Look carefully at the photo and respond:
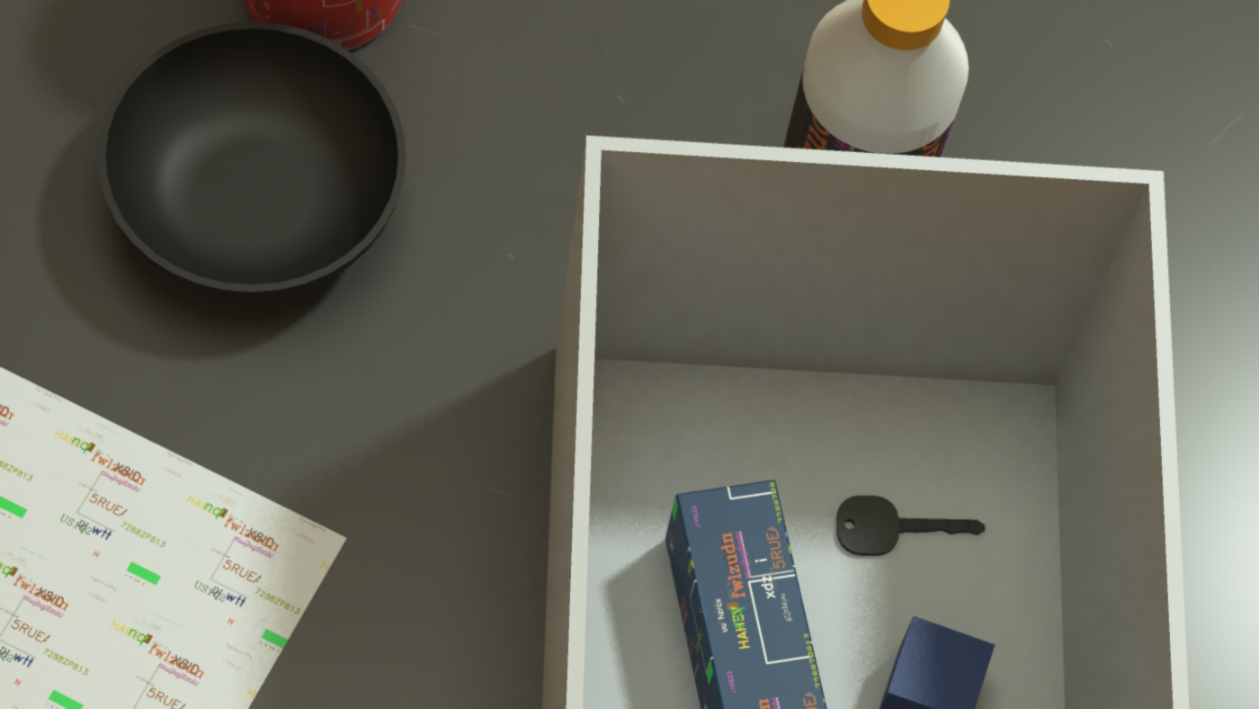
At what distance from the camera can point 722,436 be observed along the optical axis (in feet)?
4.230

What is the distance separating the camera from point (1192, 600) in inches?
50.37

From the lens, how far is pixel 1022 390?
1.308m

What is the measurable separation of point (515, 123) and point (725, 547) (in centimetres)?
21.9

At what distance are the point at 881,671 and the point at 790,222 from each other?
0.180 metres

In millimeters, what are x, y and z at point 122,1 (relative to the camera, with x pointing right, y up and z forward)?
(-204, 142, 1353)

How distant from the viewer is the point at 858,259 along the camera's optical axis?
1217 millimetres

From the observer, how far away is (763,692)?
119.9 cm

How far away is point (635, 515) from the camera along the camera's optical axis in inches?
50.10

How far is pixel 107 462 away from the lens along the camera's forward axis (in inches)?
49.89

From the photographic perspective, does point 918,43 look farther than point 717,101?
No

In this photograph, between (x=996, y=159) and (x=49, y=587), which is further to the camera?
(x=996, y=159)

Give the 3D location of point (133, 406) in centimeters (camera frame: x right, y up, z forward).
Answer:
(-18.9, -2.0, 127.8)

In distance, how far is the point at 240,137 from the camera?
4.352 feet

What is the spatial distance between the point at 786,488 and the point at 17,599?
29.1 centimetres

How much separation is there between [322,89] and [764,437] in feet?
0.731
